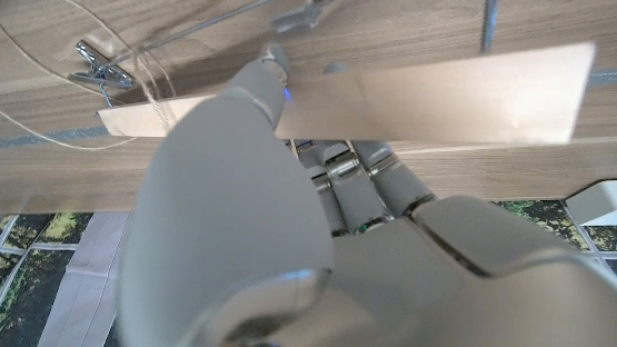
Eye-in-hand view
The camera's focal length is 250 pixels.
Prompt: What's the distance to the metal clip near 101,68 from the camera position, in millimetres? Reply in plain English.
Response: From the viewpoint of this photo, the metal clip near 101,68 is 232 mm away.

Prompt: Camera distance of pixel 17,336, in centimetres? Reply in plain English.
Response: The depth of pixel 17,336 is 45.1 cm.

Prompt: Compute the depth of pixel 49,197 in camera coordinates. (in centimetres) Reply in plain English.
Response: The estimated depth of pixel 49,197 from the camera is 49.8 cm.

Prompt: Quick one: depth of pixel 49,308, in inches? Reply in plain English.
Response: Measured from the camera, pixel 49,308 is 18.6 in away.

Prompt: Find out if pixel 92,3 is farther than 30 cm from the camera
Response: nope

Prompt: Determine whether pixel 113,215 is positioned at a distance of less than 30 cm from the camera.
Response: nope

